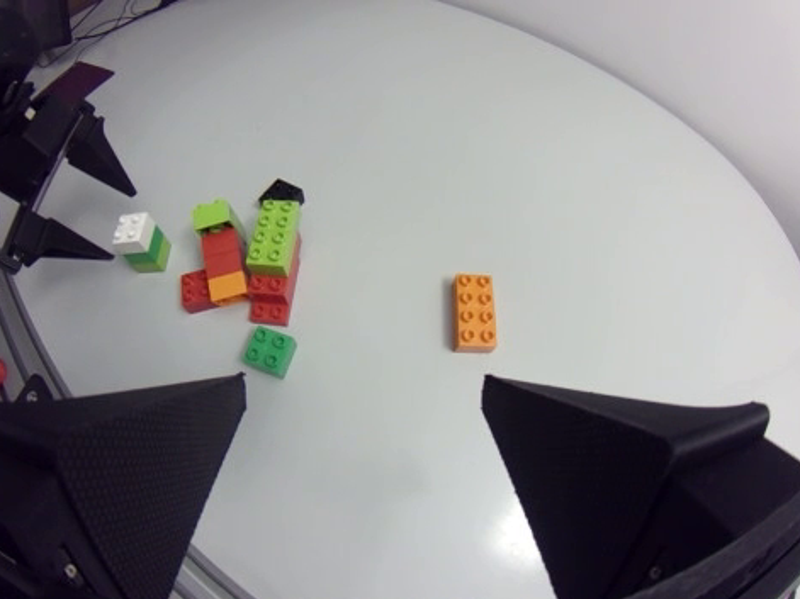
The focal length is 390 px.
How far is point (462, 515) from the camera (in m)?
0.246
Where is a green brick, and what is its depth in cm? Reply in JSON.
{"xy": [272, 347], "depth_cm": 28.7}
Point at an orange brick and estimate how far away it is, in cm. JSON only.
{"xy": [476, 313], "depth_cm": 29.9}
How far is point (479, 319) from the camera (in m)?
0.296
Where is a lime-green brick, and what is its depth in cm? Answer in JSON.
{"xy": [211, 214], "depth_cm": 29.1}
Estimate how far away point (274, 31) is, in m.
0.558
